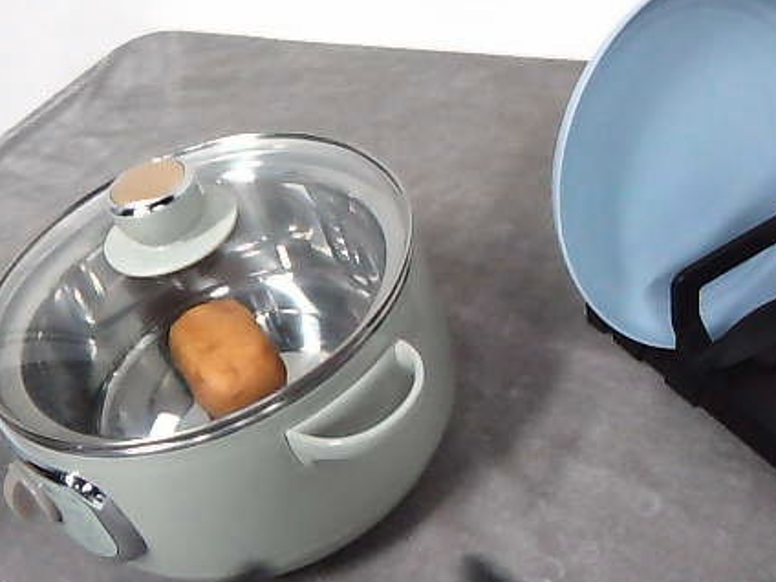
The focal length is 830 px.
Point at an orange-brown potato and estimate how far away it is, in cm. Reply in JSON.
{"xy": [227, 361], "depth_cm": 44.8}
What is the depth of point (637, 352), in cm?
49.9
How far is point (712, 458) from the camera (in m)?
0.45
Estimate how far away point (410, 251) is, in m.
0.42
